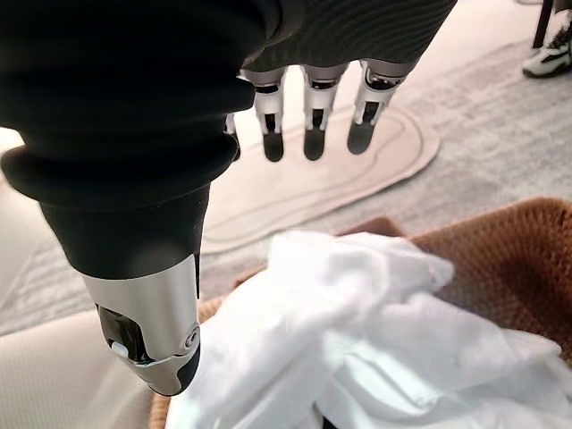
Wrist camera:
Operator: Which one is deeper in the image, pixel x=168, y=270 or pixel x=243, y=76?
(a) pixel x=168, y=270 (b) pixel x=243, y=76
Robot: (b)
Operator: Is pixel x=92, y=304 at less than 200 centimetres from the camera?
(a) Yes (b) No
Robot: (a)
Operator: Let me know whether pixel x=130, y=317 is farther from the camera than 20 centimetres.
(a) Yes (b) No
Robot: (b)
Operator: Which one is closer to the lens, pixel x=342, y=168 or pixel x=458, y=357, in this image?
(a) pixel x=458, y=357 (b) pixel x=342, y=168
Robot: (a)
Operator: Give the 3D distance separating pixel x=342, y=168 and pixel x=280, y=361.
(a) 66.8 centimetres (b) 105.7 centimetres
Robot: (a)
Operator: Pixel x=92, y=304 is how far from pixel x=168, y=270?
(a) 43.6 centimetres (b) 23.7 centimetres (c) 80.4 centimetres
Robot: (c)
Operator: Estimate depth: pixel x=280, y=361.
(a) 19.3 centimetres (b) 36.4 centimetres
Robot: (a)
